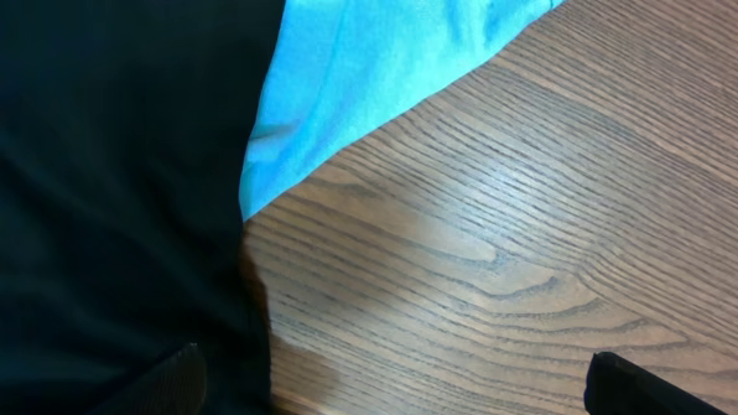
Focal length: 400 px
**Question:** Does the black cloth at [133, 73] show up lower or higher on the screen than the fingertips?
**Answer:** Higher.

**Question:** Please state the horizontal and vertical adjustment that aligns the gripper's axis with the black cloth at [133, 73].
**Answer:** Left 0.121 m / up 0.053 m.

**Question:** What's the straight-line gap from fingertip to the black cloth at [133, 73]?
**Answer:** 0.181 m.

